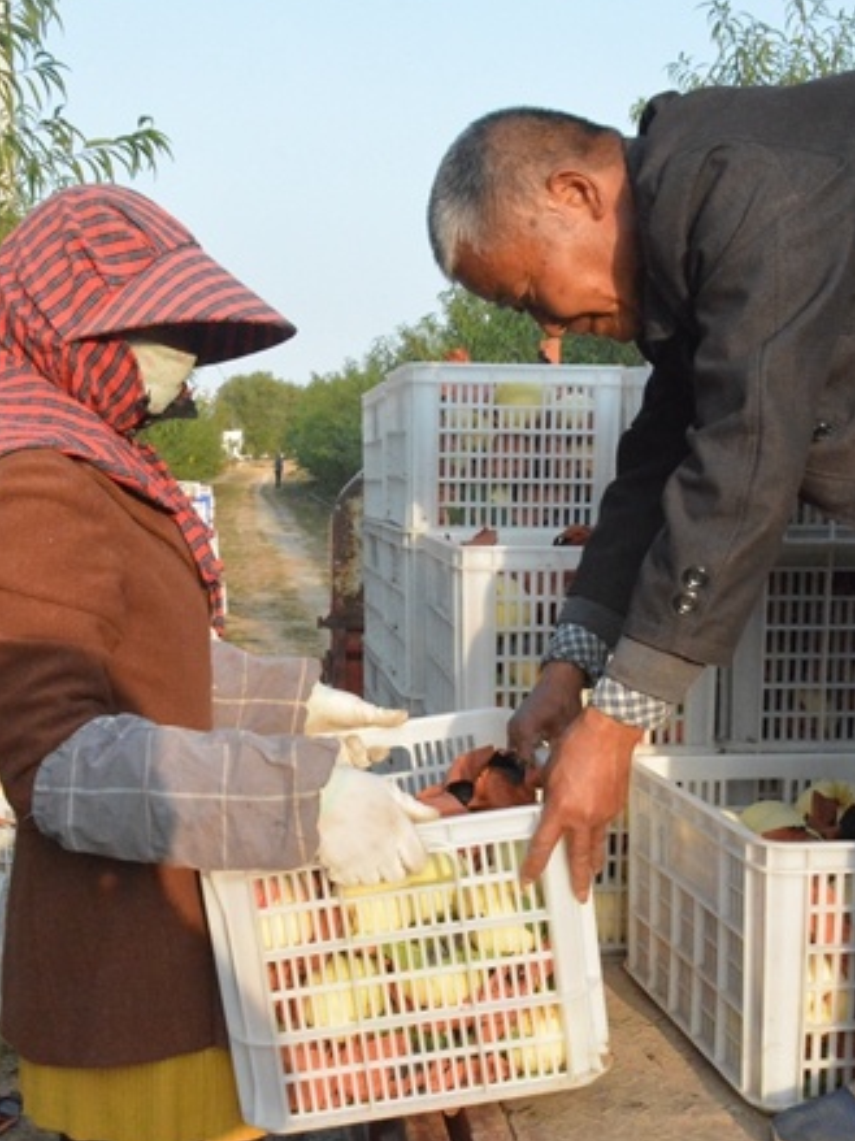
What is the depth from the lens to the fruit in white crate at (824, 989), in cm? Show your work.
Opposite edges: (827, 954), (827, 1025)
True size across the line of sight ≈ 10.2 cm
Size in the image = 1025 − 954 = 71 px
Focal length ≈ 1470 px
Depth = focal length × true size ÷ size in the image = 1470 × 10.2 ÷ 71 = 211.2 cm
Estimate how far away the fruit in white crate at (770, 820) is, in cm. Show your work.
Opposite edges: (738, 818), (806, 822)
True size across the line of sight ≈ 11.3 cm
Size in the image = √((806 − 738)² + (822 − 818)²) = 68 px
Depth = focal length × true size ÷ size in the image = 1470 × 11.3 ÷ 68 = 244.3 cm
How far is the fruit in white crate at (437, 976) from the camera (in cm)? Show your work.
Opposite edges: (395, 982), (483, 982)
True size across the line of sight ≈ 12.2 cm
Size in the image = 483 − 395 = 88 px
Depth = focal length × true size ÷ size in the image = 1470 × 12.2 ÷ 88 = 203.8 cm
